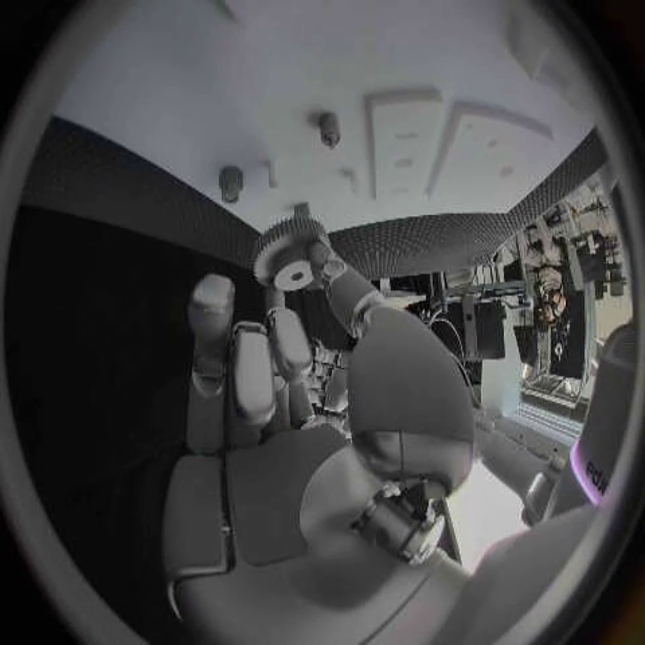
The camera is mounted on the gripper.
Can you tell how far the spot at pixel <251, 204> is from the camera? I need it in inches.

7.0 in.

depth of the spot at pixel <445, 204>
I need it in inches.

7.3 in.

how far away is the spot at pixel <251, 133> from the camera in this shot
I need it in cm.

9.8 cm.

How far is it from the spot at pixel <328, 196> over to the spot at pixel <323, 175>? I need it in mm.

34 mm.

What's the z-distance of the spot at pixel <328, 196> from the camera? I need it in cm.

18.3 cm.

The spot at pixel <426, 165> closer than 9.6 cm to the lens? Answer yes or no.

No.

